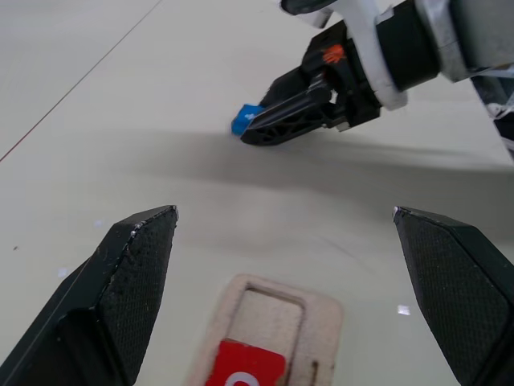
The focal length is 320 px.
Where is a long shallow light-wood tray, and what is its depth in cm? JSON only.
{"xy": [277, 322], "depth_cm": 15.4}
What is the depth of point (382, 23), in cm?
17.0
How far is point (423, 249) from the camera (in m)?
0.084
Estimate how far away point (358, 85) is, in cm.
19.0
